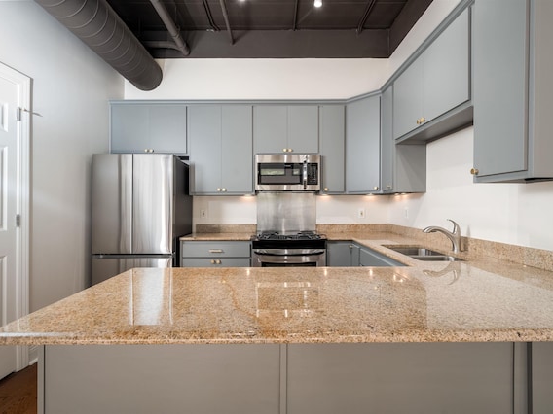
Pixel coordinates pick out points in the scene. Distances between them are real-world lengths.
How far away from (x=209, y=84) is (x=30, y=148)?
199 cm

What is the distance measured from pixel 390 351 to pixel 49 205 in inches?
111

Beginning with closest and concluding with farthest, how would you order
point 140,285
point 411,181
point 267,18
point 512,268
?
point 140,285, point 512,268, point 411,181, point 267,18

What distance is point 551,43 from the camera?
3.85ft

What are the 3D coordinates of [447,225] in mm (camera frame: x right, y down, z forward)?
(1426, 158, 2420)

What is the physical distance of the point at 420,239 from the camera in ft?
9.20

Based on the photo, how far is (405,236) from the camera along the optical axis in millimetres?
3121

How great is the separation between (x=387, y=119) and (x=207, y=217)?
2320 mm

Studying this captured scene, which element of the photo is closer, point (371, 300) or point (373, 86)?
point (371, 300)

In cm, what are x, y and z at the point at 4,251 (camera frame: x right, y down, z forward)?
(-197, 32, 211)

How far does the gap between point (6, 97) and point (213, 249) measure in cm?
202

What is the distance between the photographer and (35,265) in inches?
92.7

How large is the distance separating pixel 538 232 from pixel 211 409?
6.00 feet

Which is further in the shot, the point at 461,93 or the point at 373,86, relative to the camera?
the point at 373,86

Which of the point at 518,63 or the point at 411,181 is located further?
the point at 411,181

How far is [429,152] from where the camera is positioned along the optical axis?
2767 mm

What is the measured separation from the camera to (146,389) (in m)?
0.86

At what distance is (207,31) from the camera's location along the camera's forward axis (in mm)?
3515

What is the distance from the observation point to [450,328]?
2.36 ft

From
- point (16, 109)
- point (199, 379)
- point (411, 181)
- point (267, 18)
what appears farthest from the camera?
point (267, 18)

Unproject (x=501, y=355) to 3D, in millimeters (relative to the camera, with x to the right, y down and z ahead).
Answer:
(675, 444, 868)

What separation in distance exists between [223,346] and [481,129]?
5.19 ft

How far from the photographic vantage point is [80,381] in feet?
2.82
